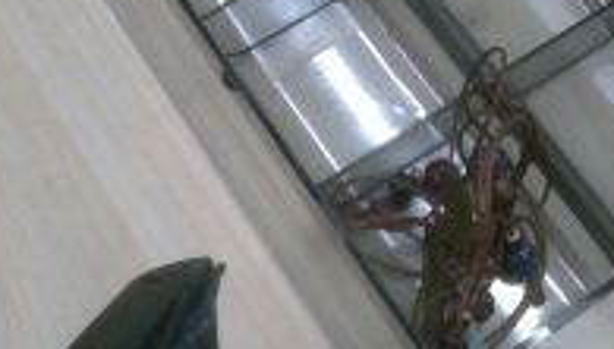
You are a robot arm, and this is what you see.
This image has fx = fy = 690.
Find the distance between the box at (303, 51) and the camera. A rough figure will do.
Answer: 22 cm
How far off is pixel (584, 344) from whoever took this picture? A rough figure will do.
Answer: 18 cm
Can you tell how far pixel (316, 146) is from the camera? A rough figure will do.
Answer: 21 cm
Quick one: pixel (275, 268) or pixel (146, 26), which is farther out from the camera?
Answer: pixel (146, 26)
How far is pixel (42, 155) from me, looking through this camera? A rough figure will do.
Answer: 21 cm
